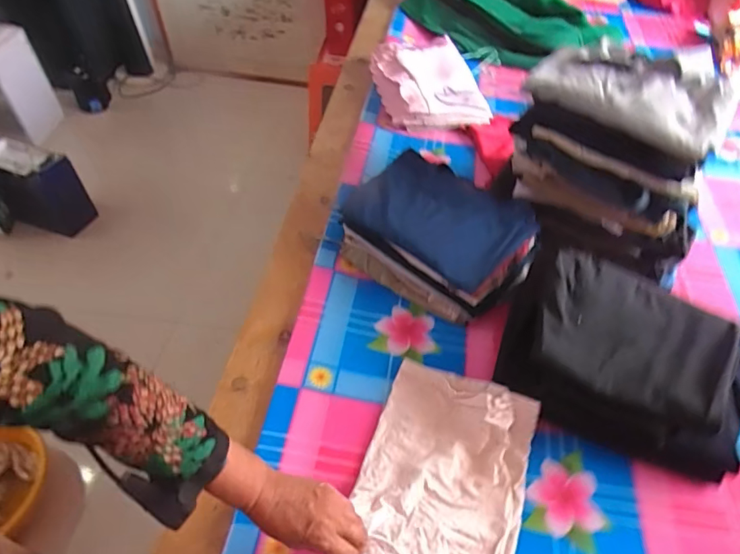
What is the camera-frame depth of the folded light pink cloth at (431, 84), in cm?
125.1
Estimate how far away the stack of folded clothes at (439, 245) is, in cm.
90.1
